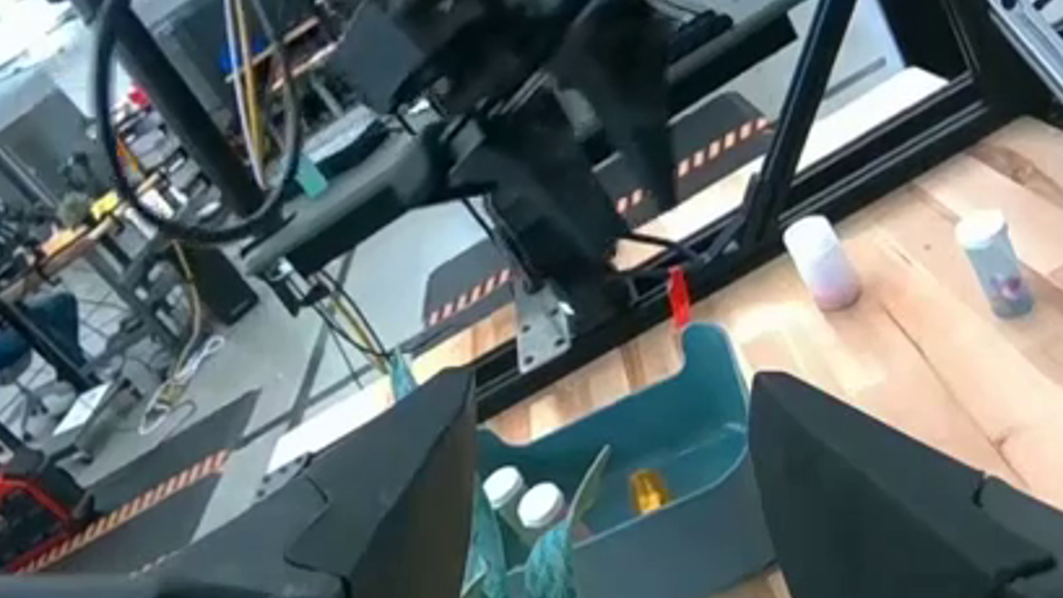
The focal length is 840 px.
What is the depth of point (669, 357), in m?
0.635
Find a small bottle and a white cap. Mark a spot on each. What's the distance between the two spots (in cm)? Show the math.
Small bottle: pixel (812, 240), depth ≈ 55.9 cm
White cap: pixel (508, 482), depth ≈ 51.6 cm
Offset across the image ≈ 25.0 cm
Depth offset = 55.9 - 51.6 = 4.3 cm
Straight-line distance = √(offset across the image² + depth offset²) = √(25.0² + 4.3²) = 25.4 cm
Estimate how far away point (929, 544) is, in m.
0.066
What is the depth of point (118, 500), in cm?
321.2
